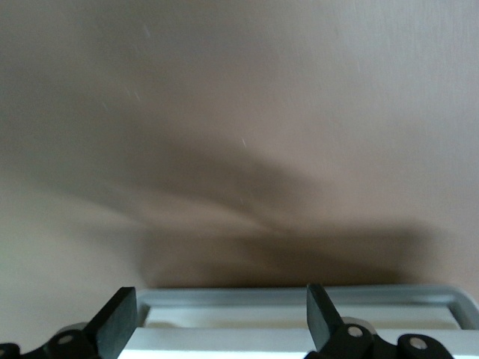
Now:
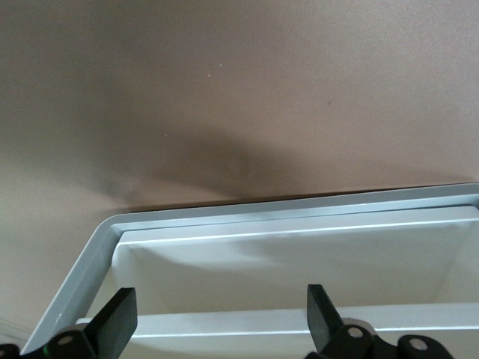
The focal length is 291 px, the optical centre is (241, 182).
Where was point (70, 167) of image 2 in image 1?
[109, 250]
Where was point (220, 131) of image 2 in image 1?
[243, 235]
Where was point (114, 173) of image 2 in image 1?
[147, 258]
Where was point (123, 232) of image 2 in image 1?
[151, 306]
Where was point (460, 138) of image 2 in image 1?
[435, 254]
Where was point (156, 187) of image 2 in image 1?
[182, 270]
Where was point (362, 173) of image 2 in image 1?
[357, 272]
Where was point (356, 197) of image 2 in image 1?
[352, 291]
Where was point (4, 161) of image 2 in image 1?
[51, 242]
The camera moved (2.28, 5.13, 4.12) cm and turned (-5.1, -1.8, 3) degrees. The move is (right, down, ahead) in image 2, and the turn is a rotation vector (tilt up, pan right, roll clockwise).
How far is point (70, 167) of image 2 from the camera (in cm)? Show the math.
In image 1: (109, 250)
Lens distortion: small
Without the rotation = (109, 250) rotated by (5.1, 1.8, -3) degrees = (125, 229)
Disparity in y = 229 - 167 = 62 px
Pixels from centre = 229 - 182 = 47 px
Depth = (focal length × move down - pixels from centre × move ahead) / disparity = (291 × 5.13 - 47 × 4.12) / 62 = (1492.83 - 193.64) / 62 = 1299.19 / 62 = 21.0 cm
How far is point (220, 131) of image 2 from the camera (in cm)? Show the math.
In image 1: (243, 235)
Lens distortion: small
Without the rotation = (243, 235) rotated by (5.1, 1.8, -3) degrees = (254, 208)
Disparity in y = 208 - 131 = 77 px
Pixels from centre = 208 - 182 = 26 px
Depth = (focal length × move down - pixels from centre × move ahead) / disparity = (291 × 5.13 - 26 × 4.12) / 77 = (1492.83 - 107.12) / 77 = 1385.71 / 77 = 18.0 cm
